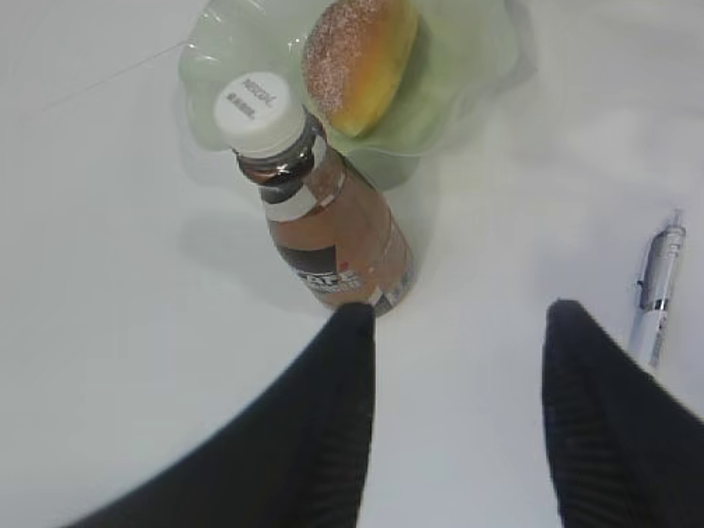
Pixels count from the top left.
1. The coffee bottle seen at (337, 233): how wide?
48mm
